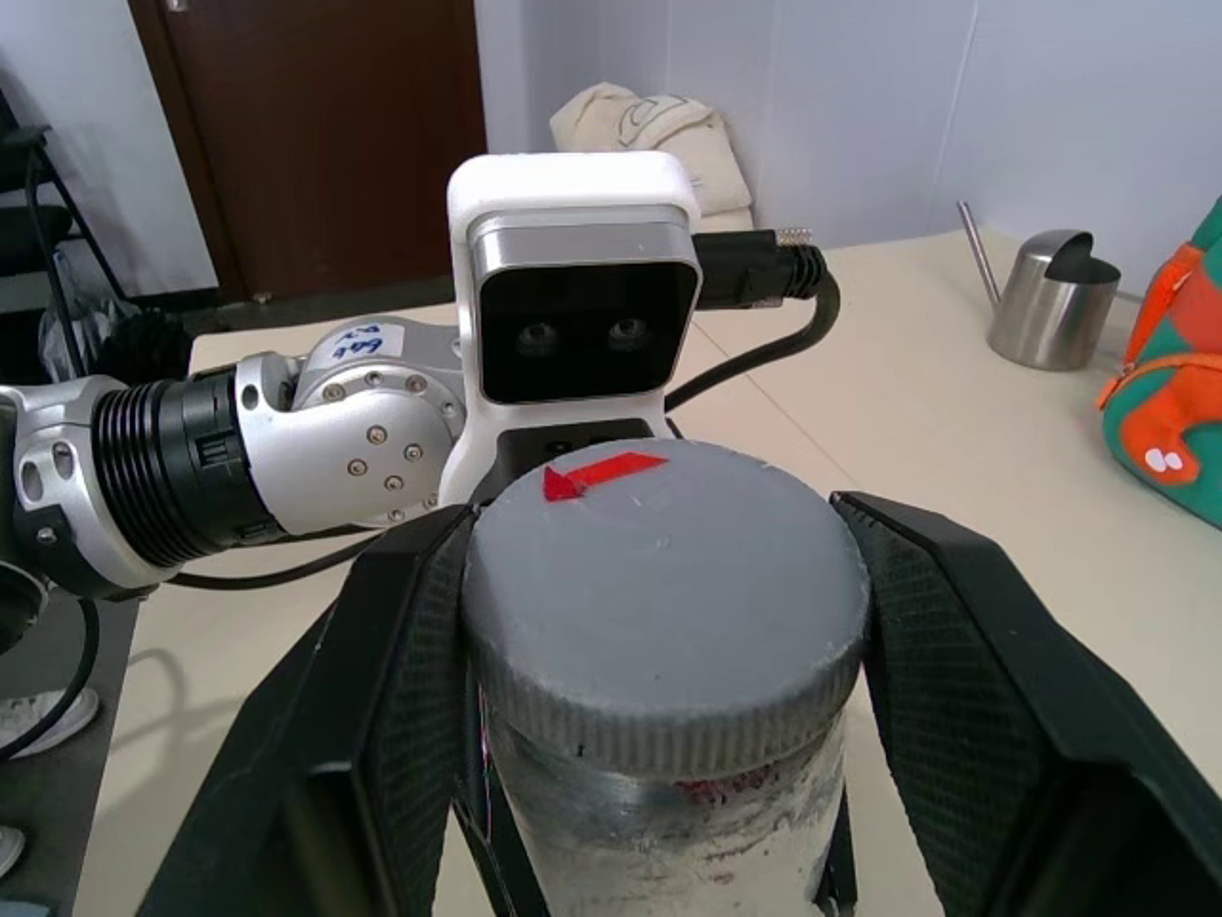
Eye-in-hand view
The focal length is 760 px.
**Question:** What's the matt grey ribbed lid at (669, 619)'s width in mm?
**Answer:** 45 mm.

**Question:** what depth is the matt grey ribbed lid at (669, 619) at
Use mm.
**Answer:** 82 mm.

